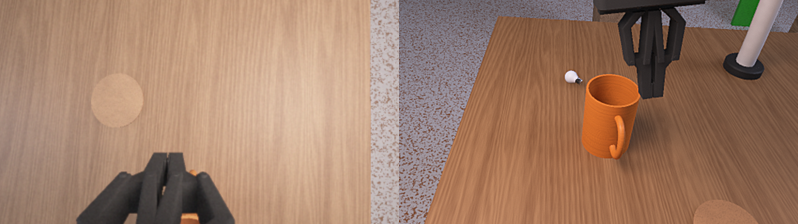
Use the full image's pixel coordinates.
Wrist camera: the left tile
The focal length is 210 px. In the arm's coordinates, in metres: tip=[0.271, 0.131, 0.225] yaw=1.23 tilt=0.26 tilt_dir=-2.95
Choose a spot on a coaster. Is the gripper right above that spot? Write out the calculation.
Coaster: at (117, 100)
Spot straight below the gripper: (190, 143)
Gap right in the picture ≈ -0.125 m
Gap up in the picture ≈ 0.070 m
Picture right, in the arm's axes = (cos(yaw), sin(yaw)) = (cos(1.23), sin(1.23)) = (0.334, 0.942)
Picture up, in the arm's axes = (-sin(yaw), cos(yaw)) = (-0.942, 0.334)
Move = gap right × picture right + gap up × picture up = -0.125 × (0.334, 0.942) + 0.070 × (-0.942, 0.334) = (-0.108, -0.094) m
New position = tip + move = (0.271, 0.131) + (-0.108, -0.094) = (0.163, 0.037) m
Distance to move = √((-0.108)² + (-0.094)²) = 0.143 m
Lined up (within 0.02 m)? 0.143 ≥ 0.02, so no
